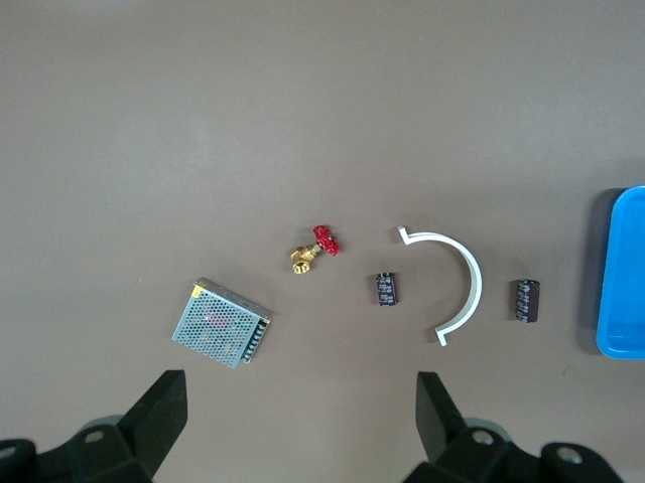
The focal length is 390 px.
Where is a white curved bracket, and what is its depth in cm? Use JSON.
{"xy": [460, 319], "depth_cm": 59.9}
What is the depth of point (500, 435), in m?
0.104
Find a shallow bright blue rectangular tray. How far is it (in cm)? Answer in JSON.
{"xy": [621, 319], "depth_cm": 61.2}
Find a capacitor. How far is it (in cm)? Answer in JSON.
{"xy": [527, 301], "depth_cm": 58.3}
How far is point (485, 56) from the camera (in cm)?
55.6
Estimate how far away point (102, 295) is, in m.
0.631
